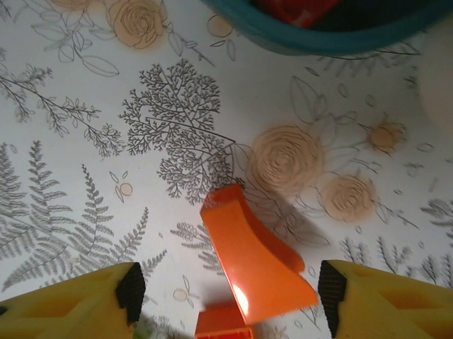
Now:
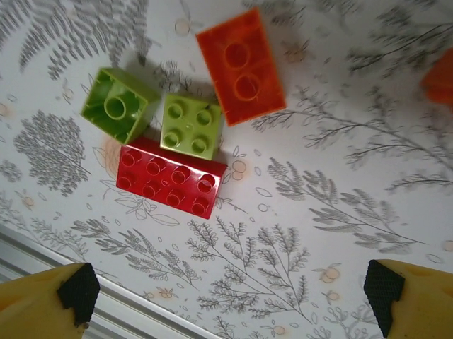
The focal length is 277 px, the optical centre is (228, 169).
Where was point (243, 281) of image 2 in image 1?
out of view
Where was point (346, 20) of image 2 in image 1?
[318, 320]
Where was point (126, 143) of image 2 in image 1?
out of view
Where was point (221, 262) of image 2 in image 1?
out of view
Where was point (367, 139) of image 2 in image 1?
out of view
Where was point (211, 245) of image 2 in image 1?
out of view
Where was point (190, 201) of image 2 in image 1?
out of view
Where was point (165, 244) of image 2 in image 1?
out of view
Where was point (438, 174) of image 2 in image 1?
out of view
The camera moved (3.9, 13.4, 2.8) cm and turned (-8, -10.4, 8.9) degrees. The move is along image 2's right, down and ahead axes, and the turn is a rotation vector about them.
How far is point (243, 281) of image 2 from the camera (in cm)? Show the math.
Same point in image 1: out of view, so can't triangulate
Depth by eye: about 20.8 cm
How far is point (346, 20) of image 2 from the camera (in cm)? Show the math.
Same point in image 1: (318, 320)
Lens distortion: small
With the camera's turn undone = (318, 320) rotated by (8, 10.4, -8.9) degrees = (390, 264)
Parallax in y = 264 - 20 = 244 px
Pixels from centre = 264 - 169 = 95 px
Depth = (focal length * move down - pixels from centre * move ahead) / parallax = (277 * 13.4 - 95 * 2.8) / 244 = (3711.8 - 266) / 244 = 3445.8 / 244 = 14.1 cm
